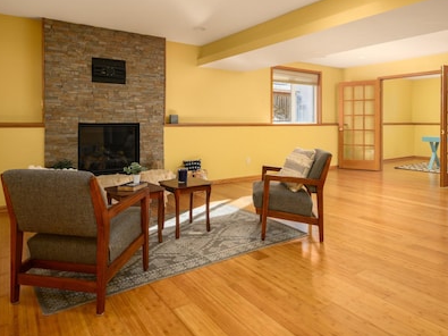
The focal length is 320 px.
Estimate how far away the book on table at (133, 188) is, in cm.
323.0
